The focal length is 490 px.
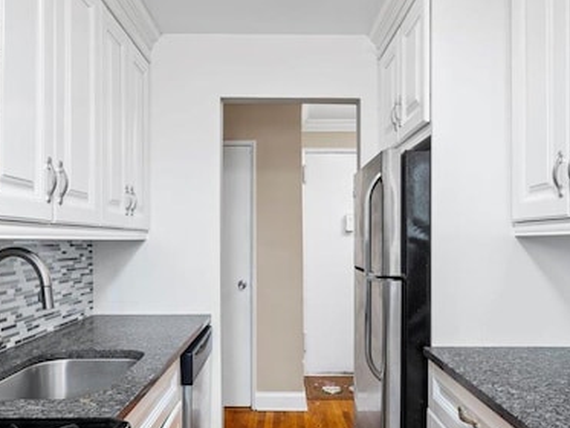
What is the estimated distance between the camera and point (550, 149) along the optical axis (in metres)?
1.66

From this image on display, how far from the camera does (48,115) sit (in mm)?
1581

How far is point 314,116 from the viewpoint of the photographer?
4.63m

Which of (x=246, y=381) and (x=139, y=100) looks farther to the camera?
(x=246, y=381)

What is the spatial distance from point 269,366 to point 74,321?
5.86 ft

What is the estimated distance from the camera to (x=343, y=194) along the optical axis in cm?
478

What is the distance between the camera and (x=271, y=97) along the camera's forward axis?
114 inches

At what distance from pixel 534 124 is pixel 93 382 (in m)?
1.86

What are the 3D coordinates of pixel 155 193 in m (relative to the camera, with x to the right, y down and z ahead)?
(-0.74, -0.11, 2.82)

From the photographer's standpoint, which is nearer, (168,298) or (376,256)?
(376,256)

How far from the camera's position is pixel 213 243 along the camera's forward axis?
2799 millimetres

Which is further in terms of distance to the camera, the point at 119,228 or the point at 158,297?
the point at 158,297

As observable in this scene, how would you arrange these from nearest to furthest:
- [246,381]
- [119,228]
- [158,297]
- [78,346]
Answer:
[78,346]
[119,228]
[158,297]
[246,381]

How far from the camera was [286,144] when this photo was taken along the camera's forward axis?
3907 mm

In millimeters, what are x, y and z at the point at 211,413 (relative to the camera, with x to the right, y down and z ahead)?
(-412, 1117, 2694)

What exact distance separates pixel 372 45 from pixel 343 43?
0.16m

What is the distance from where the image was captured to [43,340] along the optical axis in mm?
2041

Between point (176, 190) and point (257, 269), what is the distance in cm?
126

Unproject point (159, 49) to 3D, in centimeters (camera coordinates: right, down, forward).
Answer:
(-72, -93, 288)

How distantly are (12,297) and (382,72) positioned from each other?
2.12 meters

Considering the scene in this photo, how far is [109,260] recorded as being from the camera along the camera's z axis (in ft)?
9.04

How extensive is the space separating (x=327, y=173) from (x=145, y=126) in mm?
2370

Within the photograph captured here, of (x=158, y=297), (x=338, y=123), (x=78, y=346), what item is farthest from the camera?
(x=338, y=123)
